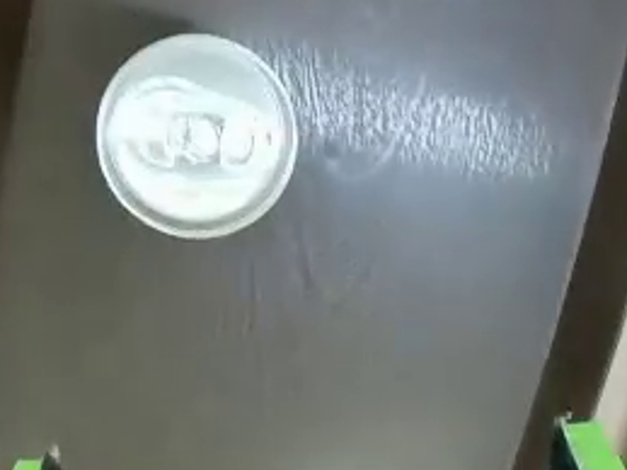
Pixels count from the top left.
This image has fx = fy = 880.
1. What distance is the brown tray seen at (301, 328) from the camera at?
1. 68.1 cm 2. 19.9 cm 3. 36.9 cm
3
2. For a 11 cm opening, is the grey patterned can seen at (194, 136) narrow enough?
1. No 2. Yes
2
